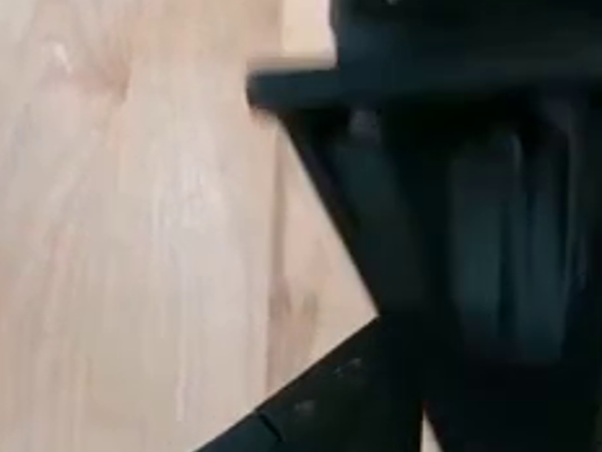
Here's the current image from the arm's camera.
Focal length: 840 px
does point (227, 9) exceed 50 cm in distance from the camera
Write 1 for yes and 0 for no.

0

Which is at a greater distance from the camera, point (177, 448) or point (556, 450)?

point (177, 448)

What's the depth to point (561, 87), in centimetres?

8.7 cm

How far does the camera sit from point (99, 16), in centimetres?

29.4 cm

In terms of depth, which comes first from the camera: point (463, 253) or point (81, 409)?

point (463, 253)

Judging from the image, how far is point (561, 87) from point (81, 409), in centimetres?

17.9 cm

